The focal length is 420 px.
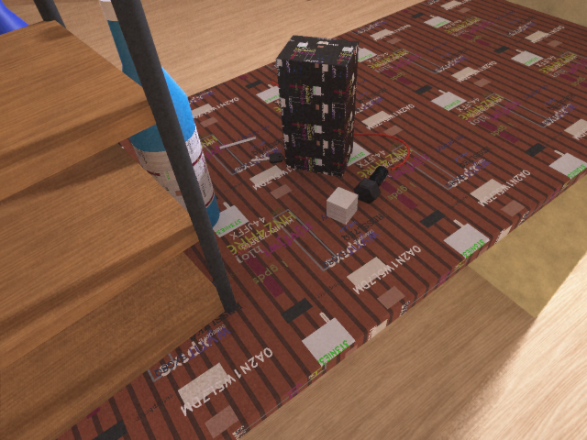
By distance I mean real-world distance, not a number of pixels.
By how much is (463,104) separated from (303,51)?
0.362 m

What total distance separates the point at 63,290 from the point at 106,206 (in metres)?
0.097

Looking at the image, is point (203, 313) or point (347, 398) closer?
point (203, 313)

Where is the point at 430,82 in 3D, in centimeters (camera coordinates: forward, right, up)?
(80.0, 26.2, 26.2)

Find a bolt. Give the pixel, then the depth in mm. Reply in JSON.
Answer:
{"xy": [371, 185], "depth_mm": 580}

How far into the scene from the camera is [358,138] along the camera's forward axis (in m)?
0.700

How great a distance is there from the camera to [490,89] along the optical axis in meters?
0.774

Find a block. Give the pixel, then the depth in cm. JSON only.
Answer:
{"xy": [341, 205], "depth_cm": 55.8}

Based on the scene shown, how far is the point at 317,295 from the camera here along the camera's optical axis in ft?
1.657

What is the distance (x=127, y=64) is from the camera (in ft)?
1.360

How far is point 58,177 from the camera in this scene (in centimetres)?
45.1

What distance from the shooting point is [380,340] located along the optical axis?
1.436 meters

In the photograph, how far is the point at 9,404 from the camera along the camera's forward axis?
425mm

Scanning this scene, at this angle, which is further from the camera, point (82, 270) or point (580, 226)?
point (580, 226)

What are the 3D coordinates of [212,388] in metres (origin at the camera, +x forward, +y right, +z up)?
(0.439, -0.085, -0.176)

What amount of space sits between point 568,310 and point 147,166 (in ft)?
5.069

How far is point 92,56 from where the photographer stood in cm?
34.2

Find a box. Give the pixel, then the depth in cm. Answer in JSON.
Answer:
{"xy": [317, 103], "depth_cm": 55.6}

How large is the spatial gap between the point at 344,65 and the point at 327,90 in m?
0.041

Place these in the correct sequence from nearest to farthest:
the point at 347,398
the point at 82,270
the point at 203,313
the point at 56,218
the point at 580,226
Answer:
the point at 82,270
the point at 56,218
the point at 203,313
the point at 580,226
the point at 347,398
